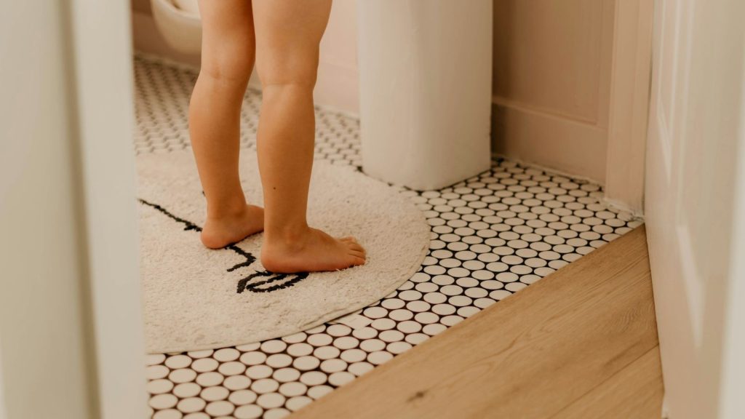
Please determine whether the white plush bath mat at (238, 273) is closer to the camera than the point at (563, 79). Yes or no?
yes
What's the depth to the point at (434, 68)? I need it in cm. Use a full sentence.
In this image, the depth of the point at (434, 68) is roughly 237.3cm.
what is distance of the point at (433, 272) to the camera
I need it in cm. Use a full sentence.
Looking through the camera, the point at (433, 272) is about 211.9cm away.
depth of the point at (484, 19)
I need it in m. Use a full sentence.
Measured from the camera, the point at (484, 19) is 2.410m away.
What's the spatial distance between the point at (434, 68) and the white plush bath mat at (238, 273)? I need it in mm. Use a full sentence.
Measured point to point, the point at (434, 68) and the white plush bath mat at (238, 273) are 518mm apart.
